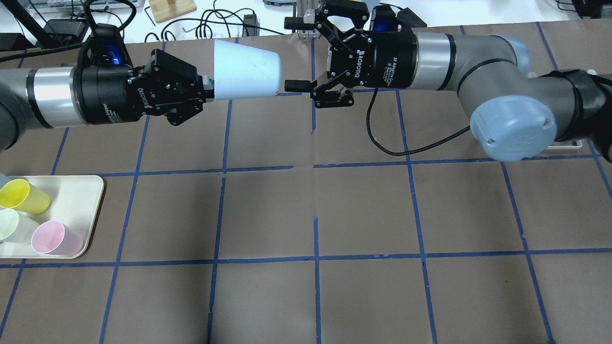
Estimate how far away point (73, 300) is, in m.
0.773
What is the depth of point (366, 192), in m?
0.842
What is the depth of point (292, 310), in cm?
74.2
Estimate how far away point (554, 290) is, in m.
0.733
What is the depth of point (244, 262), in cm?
79.2
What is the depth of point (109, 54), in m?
0.460
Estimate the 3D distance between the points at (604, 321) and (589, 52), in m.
0.760
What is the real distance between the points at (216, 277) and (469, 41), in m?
0.686
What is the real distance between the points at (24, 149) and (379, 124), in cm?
101.1
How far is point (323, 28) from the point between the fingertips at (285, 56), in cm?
6.9
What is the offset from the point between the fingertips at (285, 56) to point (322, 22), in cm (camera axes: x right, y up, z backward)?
4.9, 2.6, 4.6
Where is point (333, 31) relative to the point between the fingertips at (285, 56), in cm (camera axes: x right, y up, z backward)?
6.3, 1.8, 3.8
